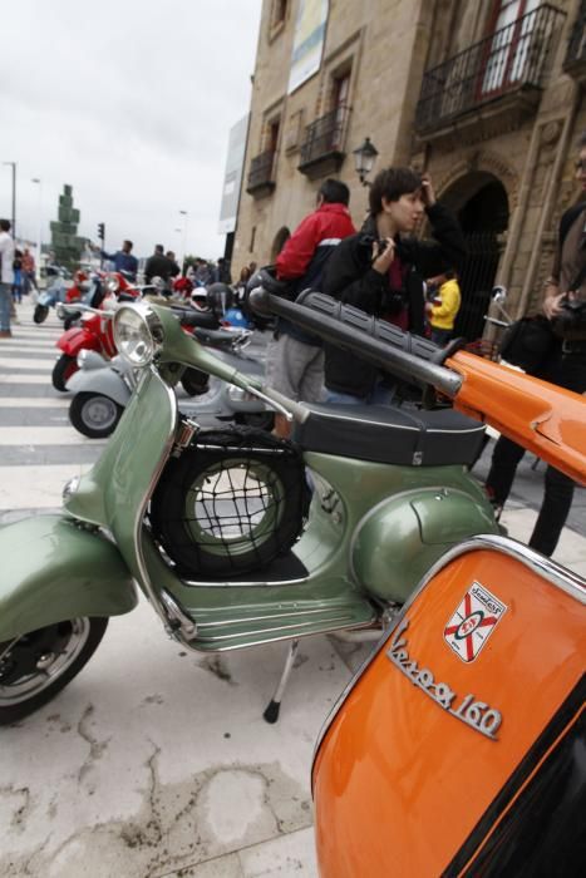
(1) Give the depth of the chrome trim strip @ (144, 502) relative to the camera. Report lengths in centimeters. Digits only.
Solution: 149.5
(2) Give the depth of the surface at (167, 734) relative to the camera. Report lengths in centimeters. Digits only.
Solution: 160.1
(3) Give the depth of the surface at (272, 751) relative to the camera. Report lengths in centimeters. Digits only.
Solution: 159.4
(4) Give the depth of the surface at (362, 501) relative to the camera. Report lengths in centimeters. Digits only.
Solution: 172.9
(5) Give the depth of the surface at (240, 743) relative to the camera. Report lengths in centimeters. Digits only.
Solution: 160.5
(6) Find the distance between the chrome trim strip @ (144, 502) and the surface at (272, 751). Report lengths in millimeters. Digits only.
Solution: 746
